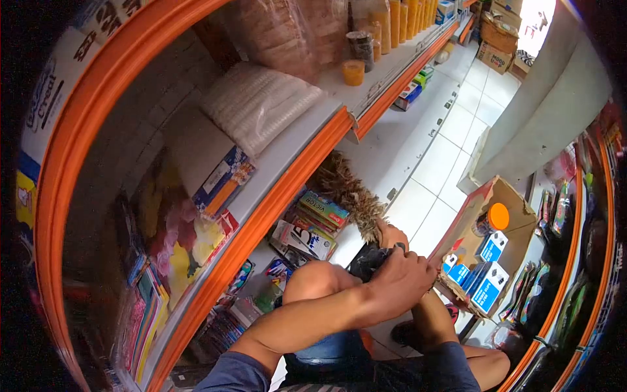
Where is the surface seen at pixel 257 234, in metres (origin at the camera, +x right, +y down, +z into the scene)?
(-0.090, 0.050, 0.259)

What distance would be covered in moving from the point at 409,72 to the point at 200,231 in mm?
525

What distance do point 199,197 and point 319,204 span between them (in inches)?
16.20

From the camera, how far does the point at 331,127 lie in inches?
10.78

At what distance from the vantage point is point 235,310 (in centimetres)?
52.9

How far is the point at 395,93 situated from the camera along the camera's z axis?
0.371m

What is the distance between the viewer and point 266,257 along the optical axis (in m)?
0.638

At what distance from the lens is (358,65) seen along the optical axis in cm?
33.9

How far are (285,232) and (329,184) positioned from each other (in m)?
0.206

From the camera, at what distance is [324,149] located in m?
0.282

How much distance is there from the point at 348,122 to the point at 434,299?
1.271 ft

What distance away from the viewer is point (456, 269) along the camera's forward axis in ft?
1.925

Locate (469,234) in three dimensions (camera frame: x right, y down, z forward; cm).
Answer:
(57.5, 14.7, 63.3)

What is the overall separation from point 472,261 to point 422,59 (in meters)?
0.756

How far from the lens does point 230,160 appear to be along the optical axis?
0.769ft

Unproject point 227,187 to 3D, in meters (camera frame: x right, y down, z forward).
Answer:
(-0.120, -0.012, 0.231)

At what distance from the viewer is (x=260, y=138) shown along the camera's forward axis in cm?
23.6
